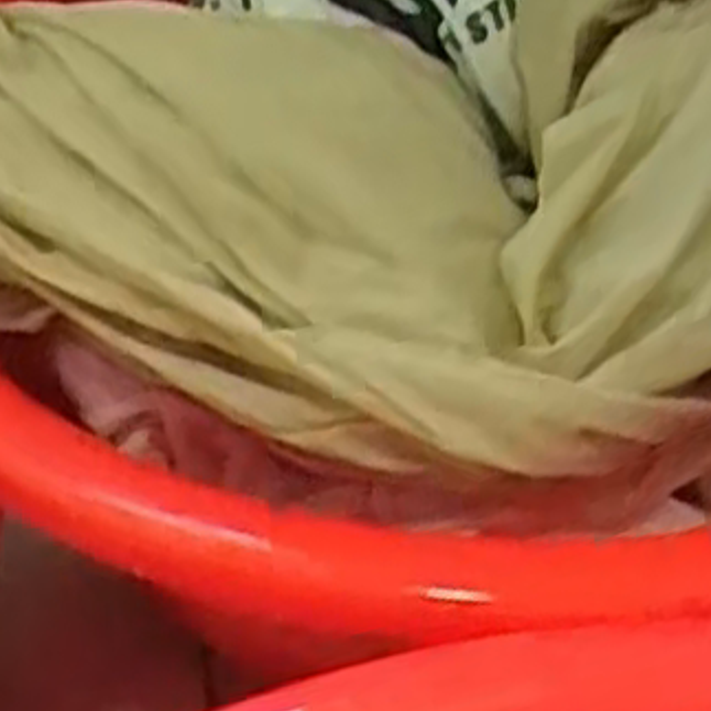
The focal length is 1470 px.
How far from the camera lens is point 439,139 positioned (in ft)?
1.433

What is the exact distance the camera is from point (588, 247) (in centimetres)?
40.3

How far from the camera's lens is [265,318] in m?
0.413

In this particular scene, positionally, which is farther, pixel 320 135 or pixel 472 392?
pixel 320 135

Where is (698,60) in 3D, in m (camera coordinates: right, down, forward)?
(0.096, -0.082, 0.413)

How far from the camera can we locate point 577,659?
34.5 centimetres

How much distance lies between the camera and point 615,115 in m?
0.412

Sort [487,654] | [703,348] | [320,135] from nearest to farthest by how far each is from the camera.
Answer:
1. [487,654]
2. [703,348]
3. [320,135]

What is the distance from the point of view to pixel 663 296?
15.49 inches

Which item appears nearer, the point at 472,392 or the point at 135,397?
the point at 472,392

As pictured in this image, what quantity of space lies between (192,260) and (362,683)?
0.134 meters

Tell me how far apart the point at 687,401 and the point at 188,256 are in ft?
0.477

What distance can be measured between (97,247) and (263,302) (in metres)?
0.052

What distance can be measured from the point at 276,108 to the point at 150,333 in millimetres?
77

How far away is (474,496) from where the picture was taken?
0.406 metres

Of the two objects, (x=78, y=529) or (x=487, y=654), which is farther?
(x=78, y=529)

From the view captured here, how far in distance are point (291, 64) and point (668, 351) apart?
147mm

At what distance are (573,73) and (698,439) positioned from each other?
0.114 meters

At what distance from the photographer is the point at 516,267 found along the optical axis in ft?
1.337

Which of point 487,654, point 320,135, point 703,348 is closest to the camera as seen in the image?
point 487,654

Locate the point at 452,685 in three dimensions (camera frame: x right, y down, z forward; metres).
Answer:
(0.023, 0.078, 0.346)

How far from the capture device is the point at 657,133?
40.5 cm

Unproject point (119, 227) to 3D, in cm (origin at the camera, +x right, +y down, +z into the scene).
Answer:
(-6.9, -3.7, 43.1)
